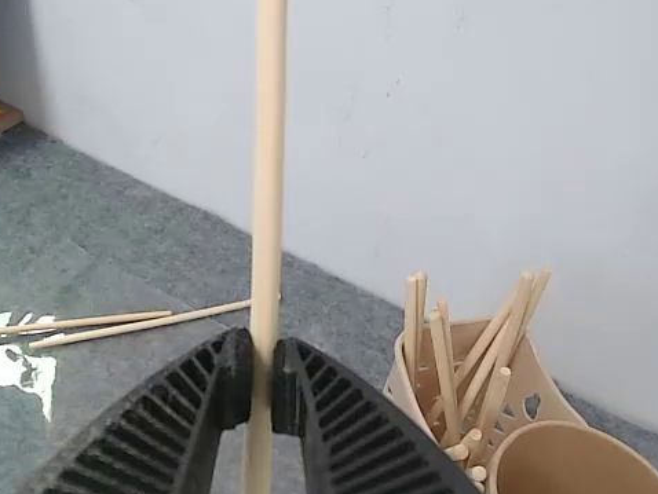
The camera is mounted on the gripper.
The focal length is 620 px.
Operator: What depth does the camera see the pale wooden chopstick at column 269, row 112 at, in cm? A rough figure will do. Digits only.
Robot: 12
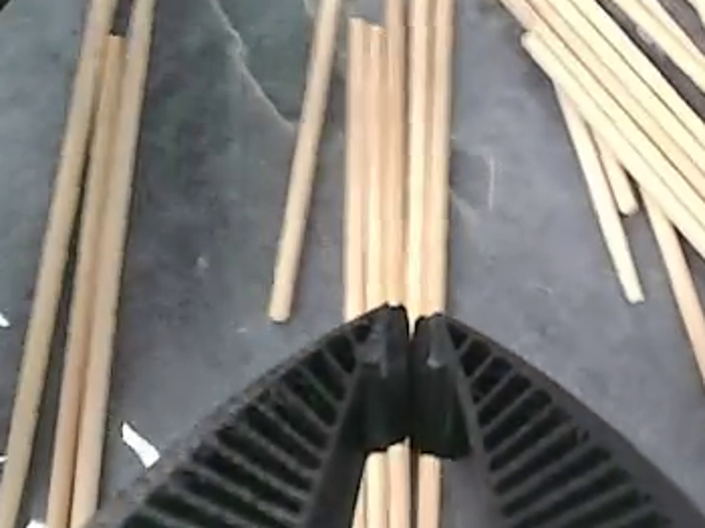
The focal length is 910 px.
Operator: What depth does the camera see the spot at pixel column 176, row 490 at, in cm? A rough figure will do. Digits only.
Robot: 10
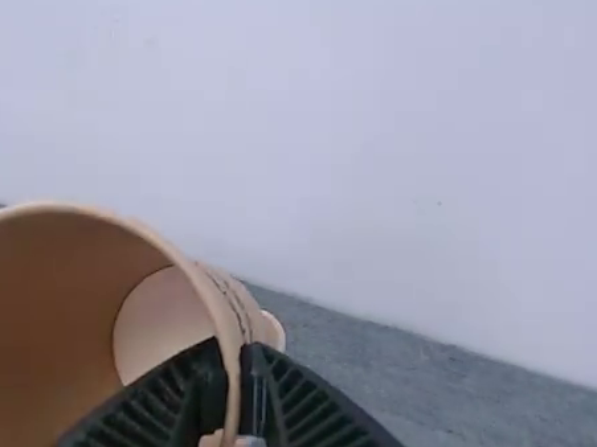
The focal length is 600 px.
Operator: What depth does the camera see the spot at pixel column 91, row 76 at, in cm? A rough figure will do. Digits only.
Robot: 43
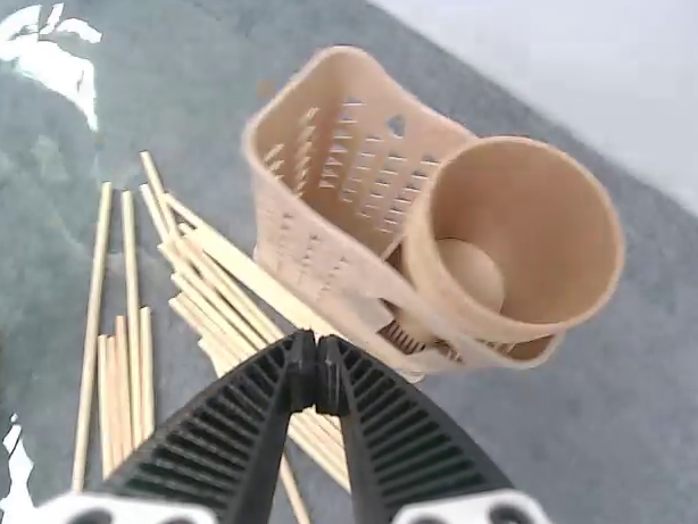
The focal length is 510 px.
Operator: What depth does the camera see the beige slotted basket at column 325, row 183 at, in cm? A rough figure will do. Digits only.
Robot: 33
